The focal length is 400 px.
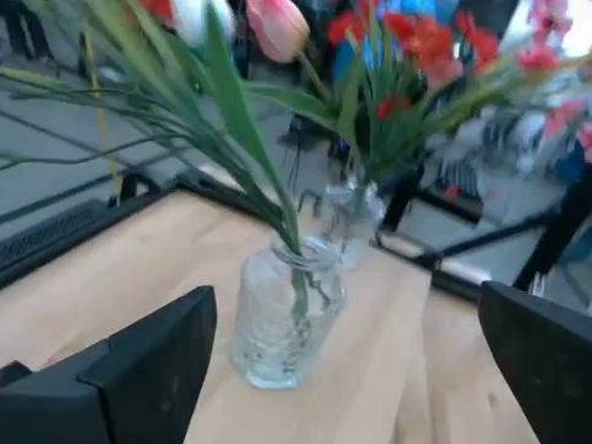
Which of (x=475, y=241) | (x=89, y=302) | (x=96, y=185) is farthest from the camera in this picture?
(x=96, y=185)

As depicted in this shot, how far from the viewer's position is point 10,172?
7.465 feet

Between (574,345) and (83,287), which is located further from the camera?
(83,287)

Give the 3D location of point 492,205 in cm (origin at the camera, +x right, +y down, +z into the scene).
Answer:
(60.8, -5.2, 121.0)

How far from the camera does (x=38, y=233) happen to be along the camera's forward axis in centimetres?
56.2

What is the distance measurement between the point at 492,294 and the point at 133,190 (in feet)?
2.533

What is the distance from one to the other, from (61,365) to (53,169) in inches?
109.93

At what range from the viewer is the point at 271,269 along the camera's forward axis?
0.260m

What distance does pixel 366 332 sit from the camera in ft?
1.203

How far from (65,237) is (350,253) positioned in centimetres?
40.3

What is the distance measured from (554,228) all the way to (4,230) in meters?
2.135

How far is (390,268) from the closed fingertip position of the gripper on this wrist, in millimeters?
395

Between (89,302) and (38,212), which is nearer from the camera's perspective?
(89,302)

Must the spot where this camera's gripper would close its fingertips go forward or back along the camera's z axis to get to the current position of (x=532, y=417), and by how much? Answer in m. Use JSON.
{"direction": "back", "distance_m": 0.025}

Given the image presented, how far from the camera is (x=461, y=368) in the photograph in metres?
0.588

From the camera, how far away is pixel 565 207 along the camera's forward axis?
2.103 feet

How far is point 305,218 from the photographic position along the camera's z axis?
54.5 cm

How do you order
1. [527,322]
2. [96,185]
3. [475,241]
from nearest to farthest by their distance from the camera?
1. [527,322]
2. [475,241]
3. [96,185]

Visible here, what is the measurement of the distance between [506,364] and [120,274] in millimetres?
549

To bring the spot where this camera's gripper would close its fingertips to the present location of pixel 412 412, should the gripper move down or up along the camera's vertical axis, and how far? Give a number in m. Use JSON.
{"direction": "down", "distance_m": 0.216}

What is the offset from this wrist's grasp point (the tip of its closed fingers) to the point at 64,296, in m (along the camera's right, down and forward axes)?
(-0.295, 0.071, 0.383)

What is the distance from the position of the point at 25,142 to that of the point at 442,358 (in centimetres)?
287.5

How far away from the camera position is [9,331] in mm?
427

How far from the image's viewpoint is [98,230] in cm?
61.8

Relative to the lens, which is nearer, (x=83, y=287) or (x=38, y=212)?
(x=83, y=287)

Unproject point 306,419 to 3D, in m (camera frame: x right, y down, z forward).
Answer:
(0.007, 0.133, 0.265)

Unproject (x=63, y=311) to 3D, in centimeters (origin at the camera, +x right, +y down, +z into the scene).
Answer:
(-27.2, 10.5, 47.1)
